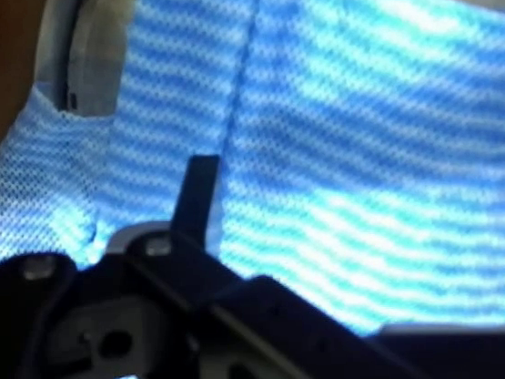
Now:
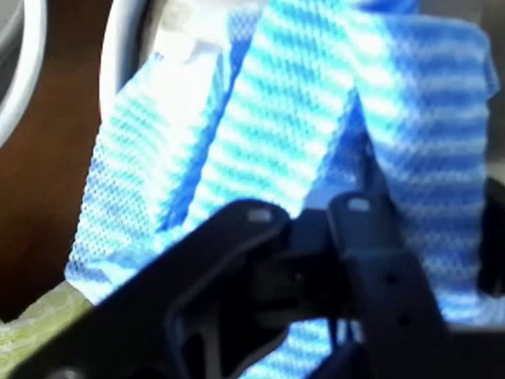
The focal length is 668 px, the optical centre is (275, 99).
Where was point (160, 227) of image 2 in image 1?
out of view
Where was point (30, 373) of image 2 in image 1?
on the gripper
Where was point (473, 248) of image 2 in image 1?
on the gripper
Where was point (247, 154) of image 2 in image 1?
out of view
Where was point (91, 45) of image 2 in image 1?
out of view
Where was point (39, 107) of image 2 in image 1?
out of view
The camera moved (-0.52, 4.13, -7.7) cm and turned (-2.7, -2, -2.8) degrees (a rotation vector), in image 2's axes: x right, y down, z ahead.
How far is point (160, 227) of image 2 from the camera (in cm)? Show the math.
Same point in image 1: out of view, so can't triangulate
Depth ≈ 17.4 cm
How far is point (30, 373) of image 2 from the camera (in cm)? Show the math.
Same point in image 1: it moves with the camera, so can't triangulate
Depth ≈ 8.5 cm
